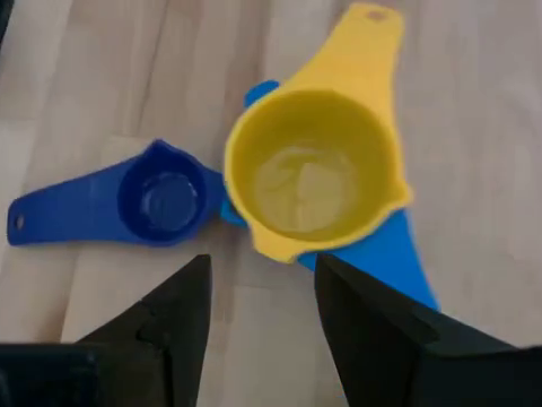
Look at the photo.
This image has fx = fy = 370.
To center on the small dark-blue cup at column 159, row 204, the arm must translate left.
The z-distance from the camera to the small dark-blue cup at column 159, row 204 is 0.206m.
